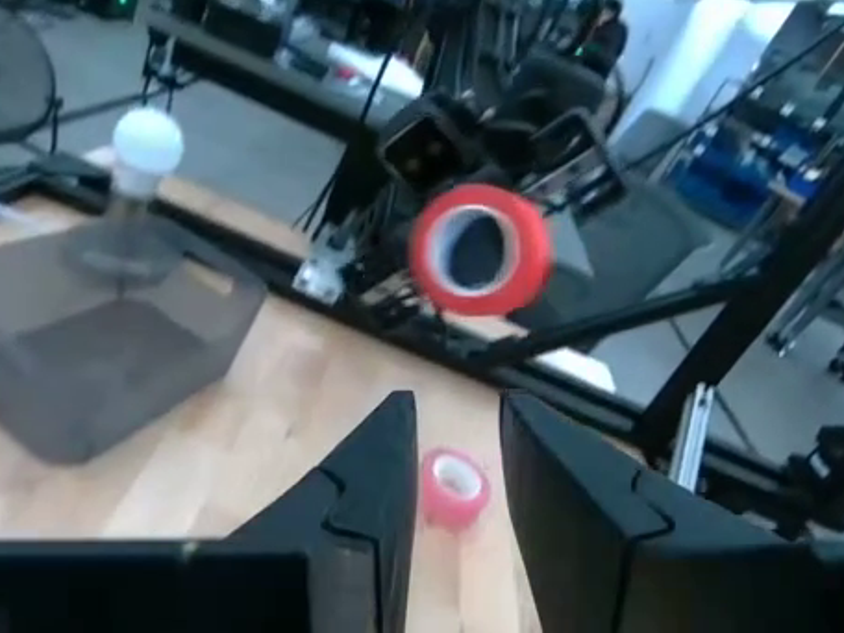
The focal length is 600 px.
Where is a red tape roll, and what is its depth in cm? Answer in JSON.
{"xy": [474, 200], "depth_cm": 27.9}
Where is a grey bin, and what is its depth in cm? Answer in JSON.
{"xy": [84, 345], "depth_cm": 46.3}
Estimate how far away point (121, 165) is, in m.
0.515
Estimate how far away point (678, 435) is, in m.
0.648
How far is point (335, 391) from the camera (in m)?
0.548
